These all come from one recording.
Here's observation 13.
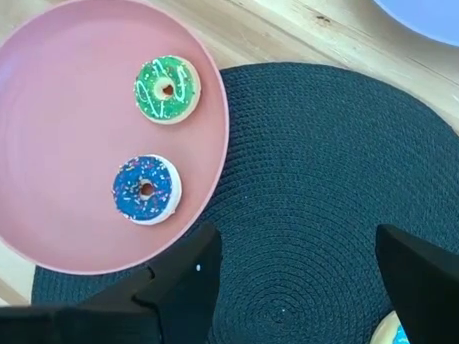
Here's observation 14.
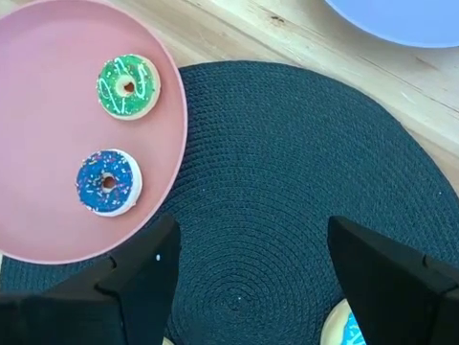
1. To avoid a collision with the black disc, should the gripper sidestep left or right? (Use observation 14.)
left
